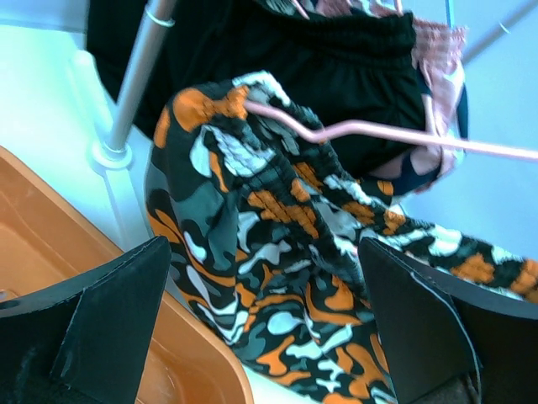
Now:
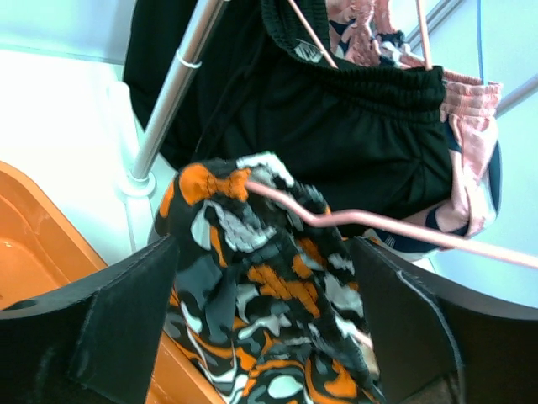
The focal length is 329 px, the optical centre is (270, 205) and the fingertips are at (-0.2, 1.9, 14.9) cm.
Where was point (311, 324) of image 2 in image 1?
[311, 245]
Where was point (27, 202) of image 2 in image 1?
[8, 178]
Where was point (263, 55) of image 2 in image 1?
[235, 11]
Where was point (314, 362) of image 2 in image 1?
[314, 282]
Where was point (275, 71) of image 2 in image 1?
[247, 28]
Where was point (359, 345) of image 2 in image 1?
[356, 261]
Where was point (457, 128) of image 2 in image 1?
[427, 72]
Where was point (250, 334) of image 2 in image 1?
[250, 269]
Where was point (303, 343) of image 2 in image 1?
[302, 268]
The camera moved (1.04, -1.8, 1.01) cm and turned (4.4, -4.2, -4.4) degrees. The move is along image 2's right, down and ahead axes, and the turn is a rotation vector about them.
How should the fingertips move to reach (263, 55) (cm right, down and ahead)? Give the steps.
In image 1: (235, 11)
Lens distortion: small, but the shift is too small to rely on once the turn is undone
Estimated depth: about 32.7 cm
Right of the camera = (x - centre x) * depth / focal length = (263 - 270) * 32.7 / 329 = -0.7 cm
Down from the camera = (y - centre y) * depth / focal length = (55 - 205) * 32.7 / 329 = -14.9 cm
Offset = (right, down, depth) - fingertips = (-0.7, -14.9, 32.7) - (-0.2, 1.9, 14.9) = (-0.5, -16.8, 17.8) cm
If I closed now, would that point be between the fingertips? no
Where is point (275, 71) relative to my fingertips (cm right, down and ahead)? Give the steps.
In image 1: (247, 28)
Lens distortion: small, but the shift is too small to rely on once the turn is undone
Estimated depth: about 33.5 cm
Right of the camera = (x - centre x) * depth / focal length = (275 - 270) * 33.5 / 329 = 0.5 cm
Down from the camera = (y - centre y) * depth / focal length = (71 - 205) * 33.5 / 329 = -13.6 cm
Offset = (right, down, depth) - fingertips = (0.5, -13.6, 33.5) - (-0.2, 1.9, 14.9) = (0.7, -15.5, 18.6) cm
If I closed now, would that point be between the fingertips? no
